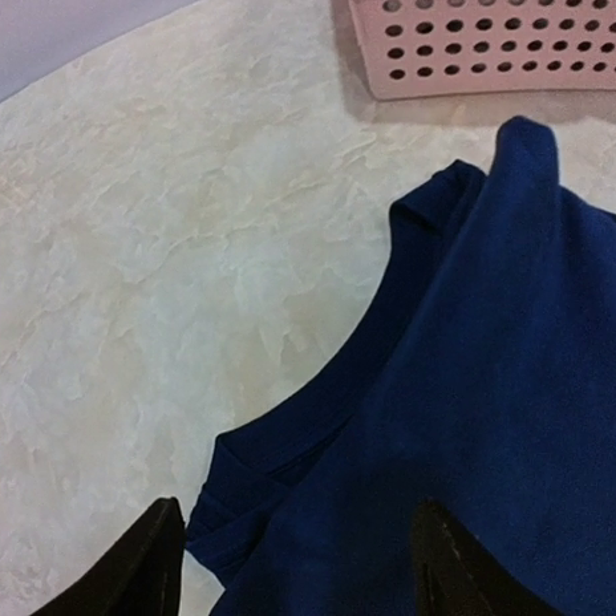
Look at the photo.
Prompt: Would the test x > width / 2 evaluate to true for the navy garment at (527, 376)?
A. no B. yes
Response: B

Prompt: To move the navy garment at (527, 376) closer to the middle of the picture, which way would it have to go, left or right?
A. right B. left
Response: B

